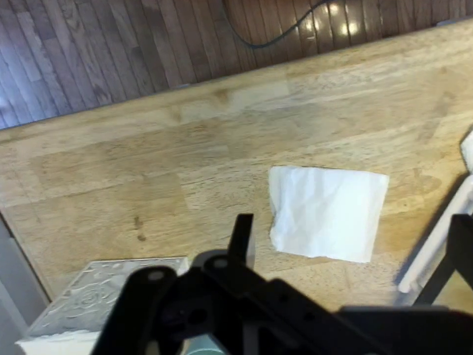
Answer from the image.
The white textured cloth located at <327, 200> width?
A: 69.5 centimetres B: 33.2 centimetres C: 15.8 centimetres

C

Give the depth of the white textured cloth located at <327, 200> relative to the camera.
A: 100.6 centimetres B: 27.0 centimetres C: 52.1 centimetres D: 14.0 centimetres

C

